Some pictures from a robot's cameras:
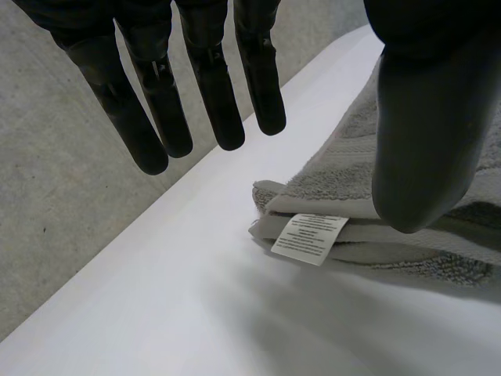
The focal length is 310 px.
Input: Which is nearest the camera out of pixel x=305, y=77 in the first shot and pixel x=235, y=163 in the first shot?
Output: Pixel x=235, y=163 in the first shot.
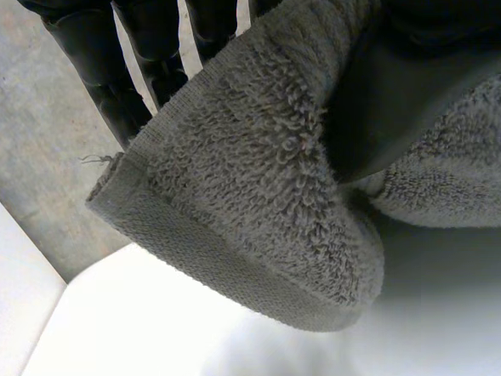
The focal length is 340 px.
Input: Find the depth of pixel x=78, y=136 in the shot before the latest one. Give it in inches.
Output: Approx. 22.5 inches.
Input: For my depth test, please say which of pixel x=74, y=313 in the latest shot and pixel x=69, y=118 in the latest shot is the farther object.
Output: Pixel x=69, y=118 in the latest shot.
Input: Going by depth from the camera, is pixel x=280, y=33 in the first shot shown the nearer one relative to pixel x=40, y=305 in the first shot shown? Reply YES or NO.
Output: NO.
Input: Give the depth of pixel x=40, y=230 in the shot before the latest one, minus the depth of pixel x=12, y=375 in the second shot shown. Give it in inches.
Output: 6.1 inches.
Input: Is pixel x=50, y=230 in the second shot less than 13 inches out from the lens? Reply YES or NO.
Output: NO.
